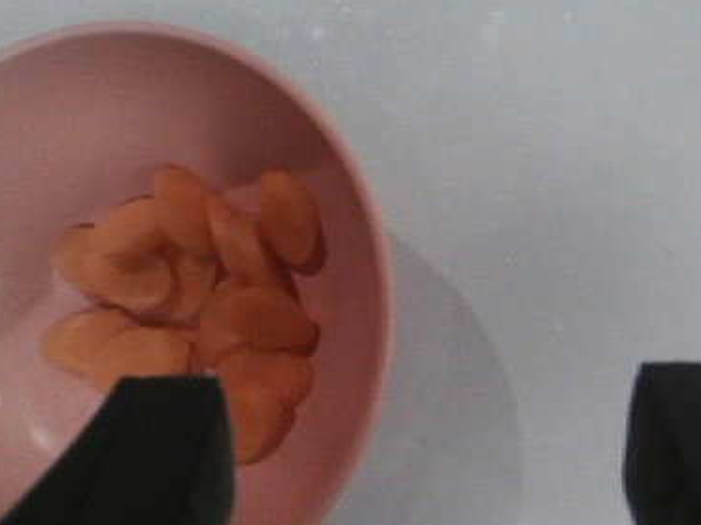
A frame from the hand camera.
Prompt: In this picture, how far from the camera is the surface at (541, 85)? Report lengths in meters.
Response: 0.260

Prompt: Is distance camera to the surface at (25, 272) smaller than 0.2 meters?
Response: no

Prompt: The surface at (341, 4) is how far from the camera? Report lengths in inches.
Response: 10.8

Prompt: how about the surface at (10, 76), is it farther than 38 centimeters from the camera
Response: no

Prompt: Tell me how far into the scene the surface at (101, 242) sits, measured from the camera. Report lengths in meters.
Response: 0.262

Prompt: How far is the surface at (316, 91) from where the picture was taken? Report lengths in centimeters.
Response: 27.2

